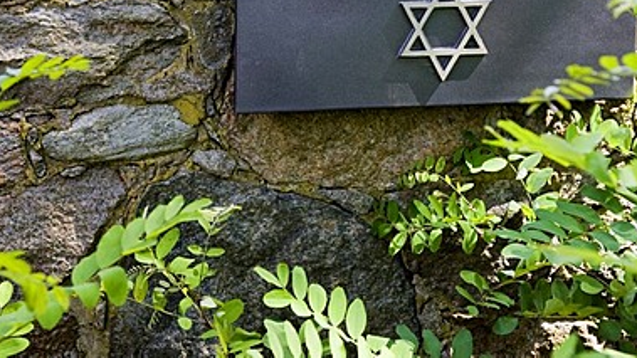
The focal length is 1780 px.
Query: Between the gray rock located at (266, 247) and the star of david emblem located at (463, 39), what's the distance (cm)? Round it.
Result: Somewhere around 42cm.
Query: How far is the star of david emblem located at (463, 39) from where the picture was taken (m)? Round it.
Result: It's about 2.59m away.
